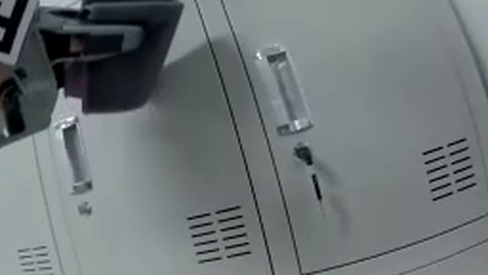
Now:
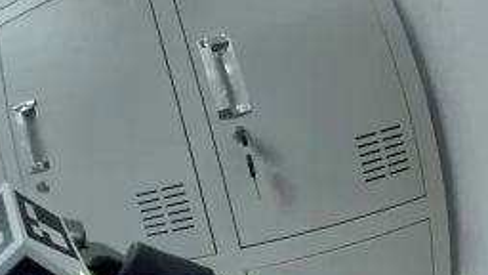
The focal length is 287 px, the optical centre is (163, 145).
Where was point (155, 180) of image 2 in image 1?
[208, 203]
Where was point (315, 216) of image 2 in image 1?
[381, 240]
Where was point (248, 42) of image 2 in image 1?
[308, 54]
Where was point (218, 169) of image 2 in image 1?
[277, 189]
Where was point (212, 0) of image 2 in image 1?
[265, 9]
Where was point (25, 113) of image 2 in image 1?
[66, 130]
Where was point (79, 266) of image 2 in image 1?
out of view
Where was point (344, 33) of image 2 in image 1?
[405, 41]
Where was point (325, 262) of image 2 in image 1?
out of view
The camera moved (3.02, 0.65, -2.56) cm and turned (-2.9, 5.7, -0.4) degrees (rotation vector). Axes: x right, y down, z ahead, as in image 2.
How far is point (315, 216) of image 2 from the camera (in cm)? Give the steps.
Match in image 1: (381, 240)
Lens distortion: too large to triangulate
Estimated depth ≈ 32.6 cm
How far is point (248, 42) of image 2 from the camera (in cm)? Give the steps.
Match in image 1: (308, 54)
Lens distortion: too large to triangulate
Estimated depth ≈ 34.4 cm
